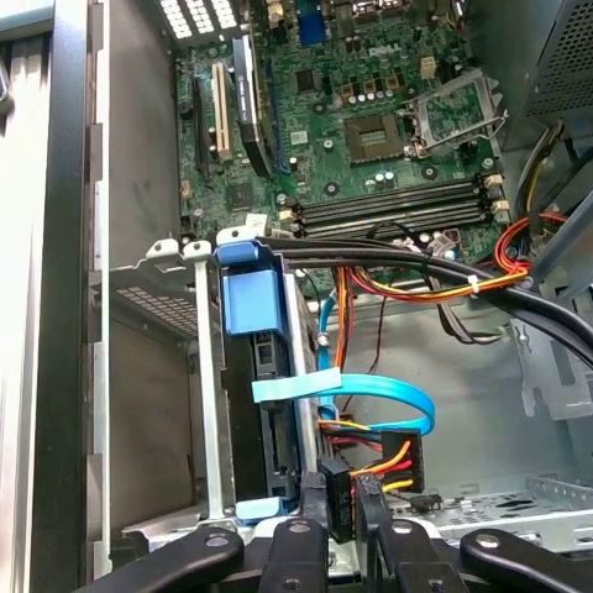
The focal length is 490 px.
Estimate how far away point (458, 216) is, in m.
0.351
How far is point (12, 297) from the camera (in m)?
0.405
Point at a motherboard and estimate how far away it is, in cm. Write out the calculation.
Position in the image: (337, 122)
Edges: (179, 131), (496, 131)
Size in the image = 496 - 179 = 317 px
Real size: about 25.4 cm
Distance = focal length * real size / size in the image = 490 * 25.4 / 317 = 39.3 cm
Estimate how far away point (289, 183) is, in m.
0.382
